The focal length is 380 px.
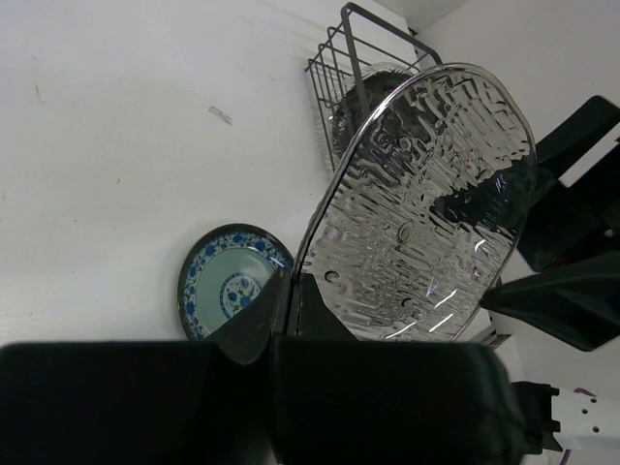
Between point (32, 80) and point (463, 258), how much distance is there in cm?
35.6

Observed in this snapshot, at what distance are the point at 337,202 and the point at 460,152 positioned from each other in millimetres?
58

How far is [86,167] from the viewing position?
1.058 ft

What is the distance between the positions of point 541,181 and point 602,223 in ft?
0.14

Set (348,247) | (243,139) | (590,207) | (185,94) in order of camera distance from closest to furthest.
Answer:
(348,247) → (590,207) → (185,94) → (243,139)

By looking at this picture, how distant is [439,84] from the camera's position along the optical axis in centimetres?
14.1

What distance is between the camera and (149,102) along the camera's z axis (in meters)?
0.38

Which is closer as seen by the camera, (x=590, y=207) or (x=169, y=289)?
(x=590, y=207)

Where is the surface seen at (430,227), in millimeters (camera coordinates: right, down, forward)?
(54, -4, 171)

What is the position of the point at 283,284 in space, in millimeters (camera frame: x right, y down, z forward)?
(-9, 16, 124)

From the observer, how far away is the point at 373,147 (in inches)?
5.67

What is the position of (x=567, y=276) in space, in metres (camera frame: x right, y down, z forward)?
(0.126, 0.020, 0.185)

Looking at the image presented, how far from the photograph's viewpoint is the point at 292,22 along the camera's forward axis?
564 millimetres

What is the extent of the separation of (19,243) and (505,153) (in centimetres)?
32.4

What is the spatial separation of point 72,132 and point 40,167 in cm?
4.2

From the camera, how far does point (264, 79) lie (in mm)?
497

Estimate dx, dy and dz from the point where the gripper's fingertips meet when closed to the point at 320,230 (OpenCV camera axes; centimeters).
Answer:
(1.0, -1.9, 0.2)

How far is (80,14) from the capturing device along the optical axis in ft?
1.15

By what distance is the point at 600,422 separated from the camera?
0.47 metres

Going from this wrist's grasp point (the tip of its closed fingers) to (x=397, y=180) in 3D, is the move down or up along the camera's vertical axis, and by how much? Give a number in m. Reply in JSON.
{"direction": "up", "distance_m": 0.039}

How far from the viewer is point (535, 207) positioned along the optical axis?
0.835 ft

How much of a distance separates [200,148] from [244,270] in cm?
13.8

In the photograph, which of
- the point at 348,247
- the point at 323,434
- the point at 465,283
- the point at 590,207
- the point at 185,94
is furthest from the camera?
the point at 185,94

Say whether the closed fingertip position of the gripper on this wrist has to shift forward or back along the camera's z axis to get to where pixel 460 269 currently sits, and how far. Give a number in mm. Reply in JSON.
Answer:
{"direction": "forward", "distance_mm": 38}

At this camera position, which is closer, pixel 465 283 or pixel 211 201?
pixel 465 283

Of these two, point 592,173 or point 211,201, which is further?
point 211,201

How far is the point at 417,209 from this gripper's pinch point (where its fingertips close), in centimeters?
6.1
